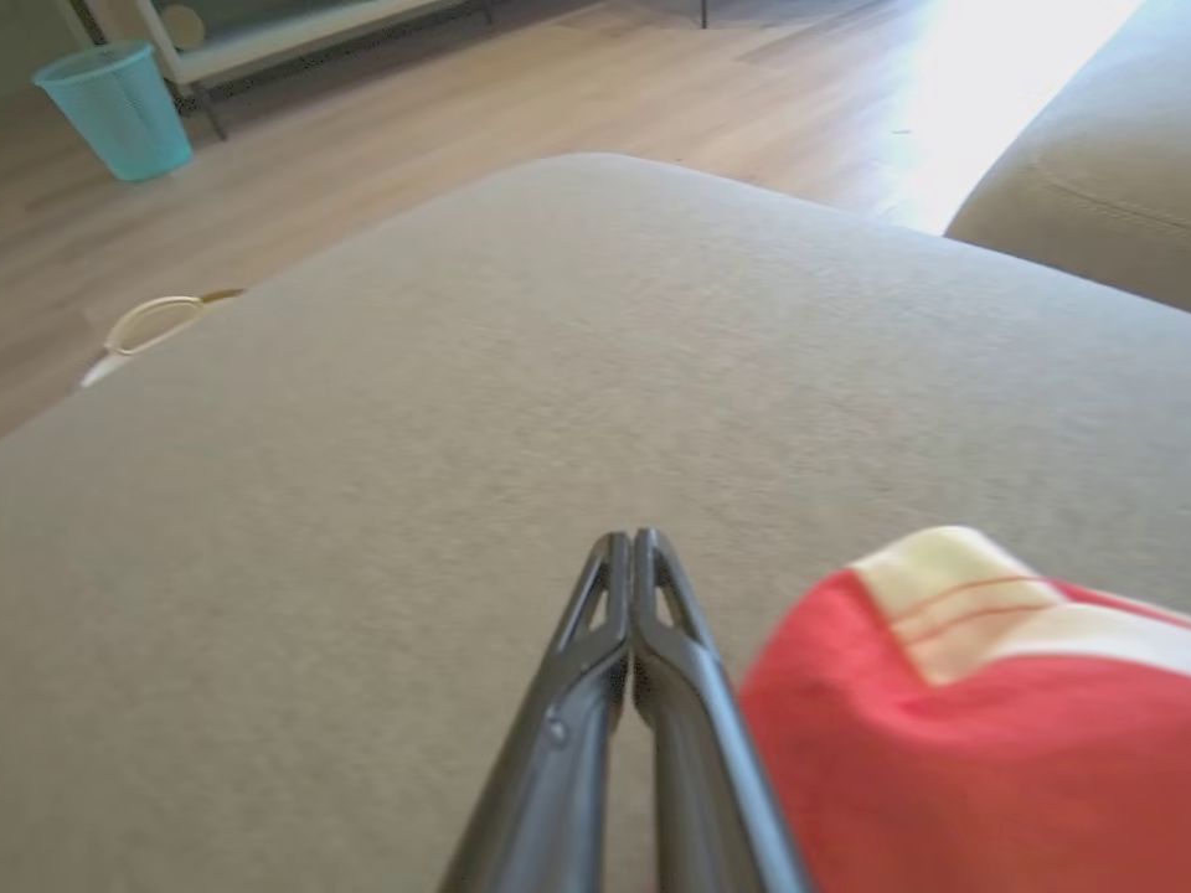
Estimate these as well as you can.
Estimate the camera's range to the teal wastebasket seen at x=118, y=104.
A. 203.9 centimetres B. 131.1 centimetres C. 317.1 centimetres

B

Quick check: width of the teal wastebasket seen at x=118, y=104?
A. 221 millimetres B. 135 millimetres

A

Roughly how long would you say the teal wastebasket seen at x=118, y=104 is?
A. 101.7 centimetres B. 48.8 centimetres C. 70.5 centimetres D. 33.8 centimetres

D

